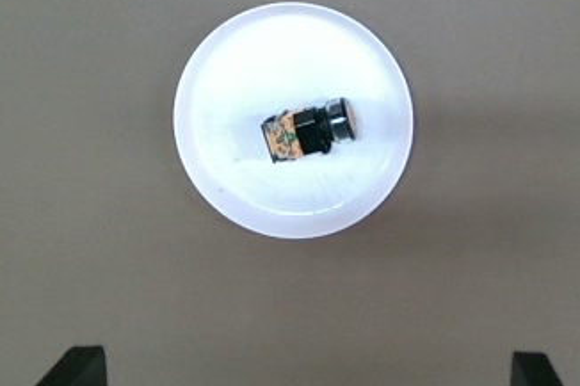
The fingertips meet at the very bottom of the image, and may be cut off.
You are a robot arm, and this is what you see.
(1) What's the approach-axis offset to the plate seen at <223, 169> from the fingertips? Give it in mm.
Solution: 390 mm
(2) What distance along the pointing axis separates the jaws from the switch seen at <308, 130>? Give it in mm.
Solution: 359 mm
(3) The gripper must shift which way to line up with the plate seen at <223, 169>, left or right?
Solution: left
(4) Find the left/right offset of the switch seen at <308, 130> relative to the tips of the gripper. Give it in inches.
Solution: 1.0 in to the left
